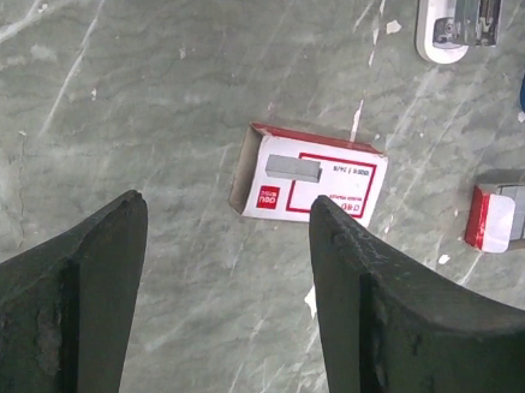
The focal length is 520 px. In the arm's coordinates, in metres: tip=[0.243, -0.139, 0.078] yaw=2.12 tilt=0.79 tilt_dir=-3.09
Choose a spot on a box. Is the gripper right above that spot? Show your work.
Box: pixel (299, 167)
Where the gripper would land: (156, 148)
Error right in the picture ≈ 0.059 m
Error up in the picture ≈ -0.010 m
Picture right, in the arm's axes = (cos(yaw), sin(yaw)) = (cos(2.12), sin(2.12)) = (-0.522, 0.853)
Picture up, in the arm's axes = (-sin(yaw), cos(yaw)) = (-0.853, -0.522)
Move = error right * picture right + error up * picture up = 0.059 * (-0.522, 0.853) + (-0.010) * (-0.853, -0.522) = (-0.022, 0.056) m
New position = tip + move = (0.243, -0.139) + (-0.022, 0.056) = (0.221, -0.083) m
Distance to move = sqrt((-0.022)^2 + 0.056^2) = 0.060 m
Lined up (within 0.02 m)? 0.060 >= 0.02, so no
